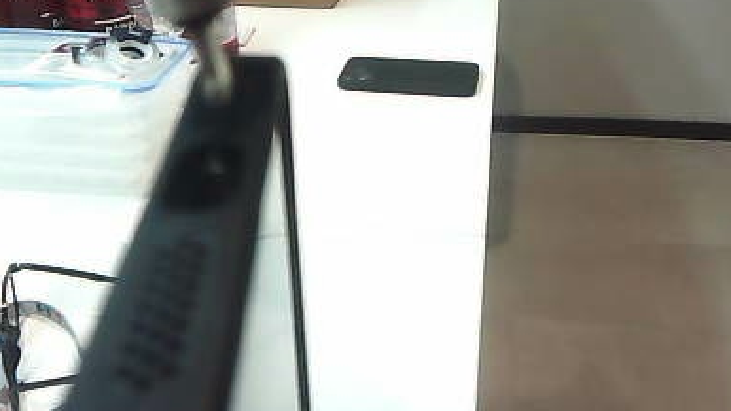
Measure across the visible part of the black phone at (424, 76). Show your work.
Actual span: about 16.2 cm
Edge pixels: (342, 73), (478, 79)
Span in the image = sqrt((478 - 342)^2 + (79 - 73)^2) = 136 px
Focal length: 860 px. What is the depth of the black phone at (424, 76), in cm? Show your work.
Depth = focal length * actual span / span in the image = 860 * 16.2 / 136 = 102.4 cm
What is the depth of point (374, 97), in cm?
99.1
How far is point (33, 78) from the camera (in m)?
0.790
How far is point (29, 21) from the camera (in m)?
0.991
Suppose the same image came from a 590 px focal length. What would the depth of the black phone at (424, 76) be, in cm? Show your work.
Depth = focal length * actual span / span in the image = 590 * 16.2 / 136 = 70.3 cm
